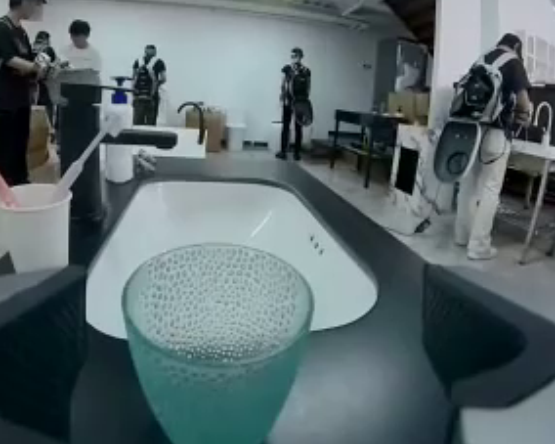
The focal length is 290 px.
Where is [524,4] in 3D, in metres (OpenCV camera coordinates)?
(3.585, -2.710, 2.672)

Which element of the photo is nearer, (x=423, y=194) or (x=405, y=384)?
(x=405, y=384)

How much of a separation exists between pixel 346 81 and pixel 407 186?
286.2 cm

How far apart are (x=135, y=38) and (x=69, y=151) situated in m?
4.789

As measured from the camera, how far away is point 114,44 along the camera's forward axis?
3682 millimetres

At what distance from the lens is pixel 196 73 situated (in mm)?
4165

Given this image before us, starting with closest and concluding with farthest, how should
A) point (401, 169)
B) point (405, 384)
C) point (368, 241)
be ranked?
point (405, 384) → point (368, 241) → point (401, 169)

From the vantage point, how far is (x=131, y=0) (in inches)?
133.75

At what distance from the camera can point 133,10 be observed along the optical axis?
348.6 cm

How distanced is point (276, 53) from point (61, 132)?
4.724m

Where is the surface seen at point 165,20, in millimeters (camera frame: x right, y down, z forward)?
(-1790, -3059, 3662)

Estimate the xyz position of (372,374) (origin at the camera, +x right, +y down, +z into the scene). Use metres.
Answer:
(0.068, 0.113, 0.213)

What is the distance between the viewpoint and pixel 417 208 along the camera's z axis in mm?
2685

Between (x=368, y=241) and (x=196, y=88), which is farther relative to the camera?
(x=196, y=88)

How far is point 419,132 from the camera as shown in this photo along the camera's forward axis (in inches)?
100.06

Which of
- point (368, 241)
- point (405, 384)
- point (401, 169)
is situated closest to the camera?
point (405, 384)

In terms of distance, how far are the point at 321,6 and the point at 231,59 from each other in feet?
5.975

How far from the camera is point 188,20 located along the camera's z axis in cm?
373.1

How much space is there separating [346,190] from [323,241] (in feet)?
10.005

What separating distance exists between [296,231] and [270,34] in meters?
4.689

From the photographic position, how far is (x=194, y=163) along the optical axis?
2.402 ft

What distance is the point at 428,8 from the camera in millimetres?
3412

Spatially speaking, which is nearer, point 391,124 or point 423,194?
point 423,194
